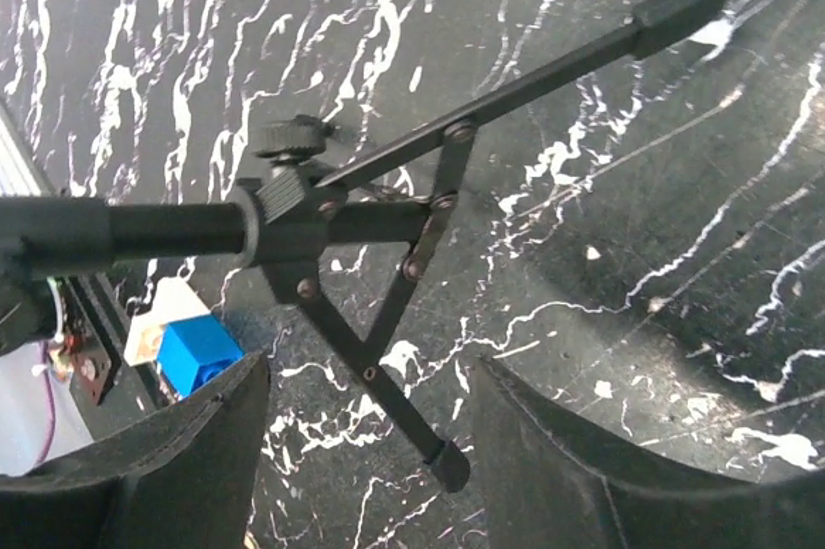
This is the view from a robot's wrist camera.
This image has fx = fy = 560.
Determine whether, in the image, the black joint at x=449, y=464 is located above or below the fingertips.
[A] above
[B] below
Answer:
[B] below
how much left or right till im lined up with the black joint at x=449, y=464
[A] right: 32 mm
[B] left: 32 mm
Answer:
[A] right: 32 mm
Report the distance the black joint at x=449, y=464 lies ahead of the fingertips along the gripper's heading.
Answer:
11 mm.
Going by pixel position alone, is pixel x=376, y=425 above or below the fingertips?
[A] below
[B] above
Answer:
[A] below
